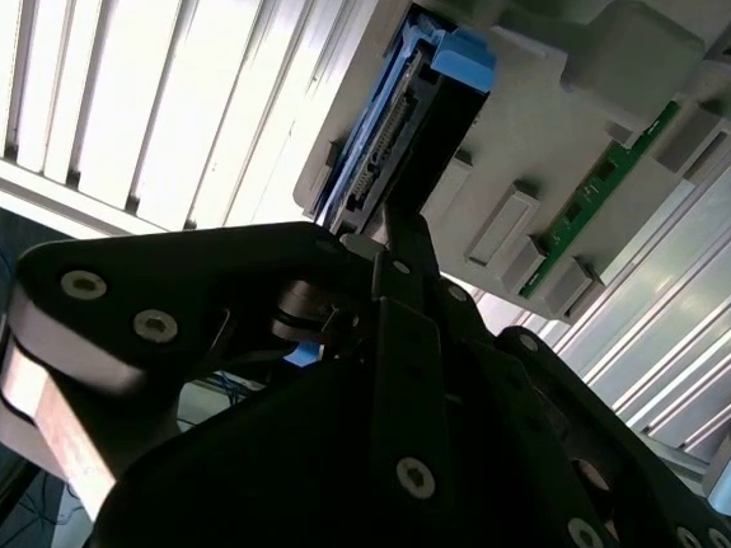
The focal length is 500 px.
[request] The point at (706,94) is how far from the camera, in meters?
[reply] Looks like 0.274 m.
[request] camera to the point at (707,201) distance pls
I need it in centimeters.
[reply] Its depth is about 31.3 cm.
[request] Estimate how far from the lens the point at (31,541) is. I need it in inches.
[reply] Maybe 68.5 in.
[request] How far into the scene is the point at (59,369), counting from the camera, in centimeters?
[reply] Around 7.3 cm.
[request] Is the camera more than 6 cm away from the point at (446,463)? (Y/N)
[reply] Y
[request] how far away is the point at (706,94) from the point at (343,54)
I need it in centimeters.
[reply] I get 20.0 cm.
